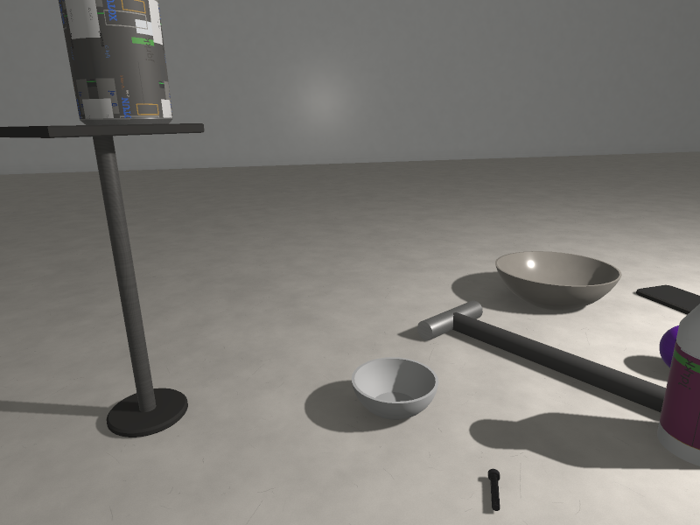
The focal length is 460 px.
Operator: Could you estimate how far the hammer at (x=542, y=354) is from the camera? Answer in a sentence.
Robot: The camera is 536 mm from the hammer at (x=542, y=354).
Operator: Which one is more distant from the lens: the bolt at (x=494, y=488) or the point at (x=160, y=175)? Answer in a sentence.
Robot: The point at (x=160, y=175) sits farther back.
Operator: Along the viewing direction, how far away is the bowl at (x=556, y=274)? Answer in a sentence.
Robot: That's 797 mm.
